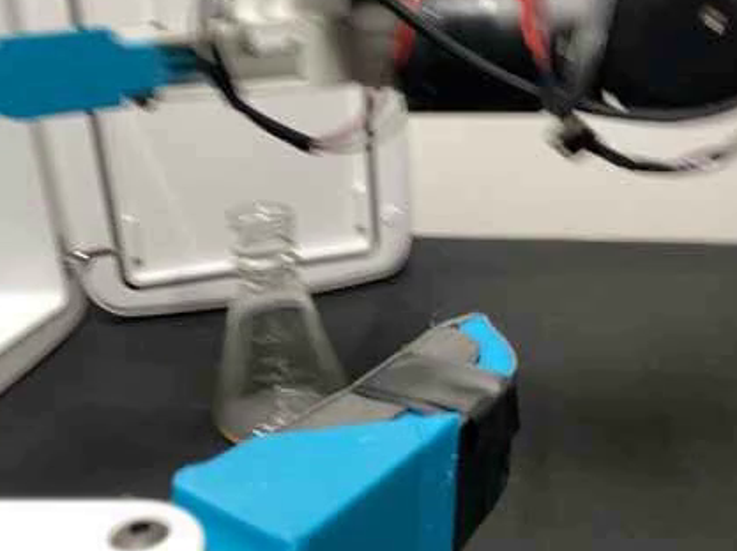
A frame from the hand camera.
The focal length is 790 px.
**Question:** what depth is the point at (711,541) at
Report lengths in inches. Just the number.
**Answer:** 14.3

**Question:** Which has the larger depth value, the point at (428,161) or the point at (149,242)?
**Answer:** point at (428,161)

**Question:** Who's farther from the camera here, the point at (96,405) or the point at (138,318)?
**Answer:** point at (138,318)

**Question:** Depth reading at the point at (407,315)? Report lengths in inches. Just the number.
**Answer:** 24.4

